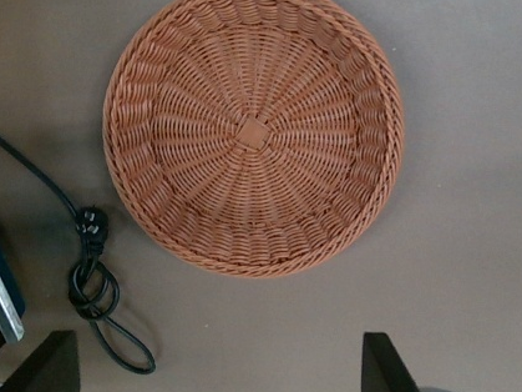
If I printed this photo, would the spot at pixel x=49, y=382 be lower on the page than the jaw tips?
yes
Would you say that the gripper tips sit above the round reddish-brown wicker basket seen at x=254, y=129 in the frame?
no
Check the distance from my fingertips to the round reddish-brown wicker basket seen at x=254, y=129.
~14.1 in
